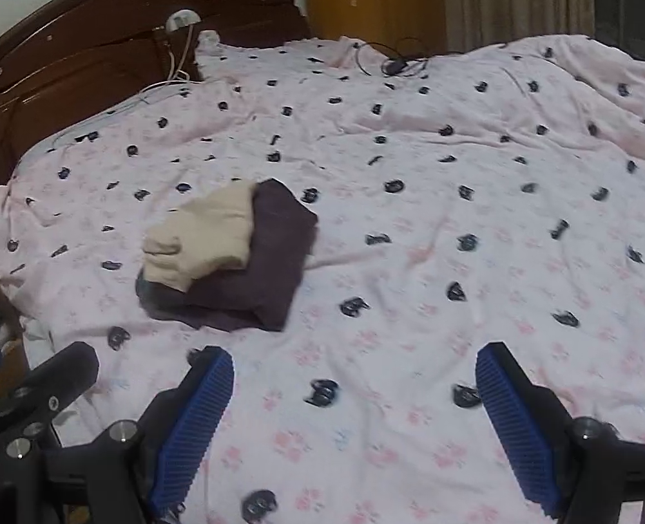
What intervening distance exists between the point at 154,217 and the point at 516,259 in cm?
56.1

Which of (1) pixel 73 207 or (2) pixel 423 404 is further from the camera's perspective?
(1) pixel 73 207

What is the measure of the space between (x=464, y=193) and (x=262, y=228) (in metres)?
0.322

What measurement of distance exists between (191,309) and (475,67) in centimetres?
83.4

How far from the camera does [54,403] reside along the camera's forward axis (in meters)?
0.110

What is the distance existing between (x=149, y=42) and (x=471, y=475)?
1489mm

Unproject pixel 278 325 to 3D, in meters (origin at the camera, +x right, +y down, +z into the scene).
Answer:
(-0.046, 0.065, 0.405)

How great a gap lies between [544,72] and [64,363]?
0.982 metres

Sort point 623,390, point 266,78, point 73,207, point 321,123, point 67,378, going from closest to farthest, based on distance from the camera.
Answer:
point 67,378, point 623,390, point 73,207, point 321,123, point 266,78

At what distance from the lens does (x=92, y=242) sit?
1.809 feet

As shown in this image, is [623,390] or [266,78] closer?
[623,390]

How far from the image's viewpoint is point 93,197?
0.727 metres

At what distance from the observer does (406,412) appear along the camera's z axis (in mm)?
303

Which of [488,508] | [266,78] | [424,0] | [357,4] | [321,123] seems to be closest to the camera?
[488,508]

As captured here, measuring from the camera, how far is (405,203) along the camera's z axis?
0.570 meters

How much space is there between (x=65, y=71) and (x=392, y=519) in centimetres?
138.6

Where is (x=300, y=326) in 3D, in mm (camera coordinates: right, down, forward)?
(-23, 67, 406)

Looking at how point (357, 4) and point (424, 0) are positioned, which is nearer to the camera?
point (357, 4)

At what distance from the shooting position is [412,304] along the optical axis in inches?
16.01

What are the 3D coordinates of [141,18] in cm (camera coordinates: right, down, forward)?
(-66.8, -85.0, 111.2)

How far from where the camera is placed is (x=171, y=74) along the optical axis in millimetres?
1221

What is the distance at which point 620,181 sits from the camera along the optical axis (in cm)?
52.7

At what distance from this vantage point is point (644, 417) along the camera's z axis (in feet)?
0.765
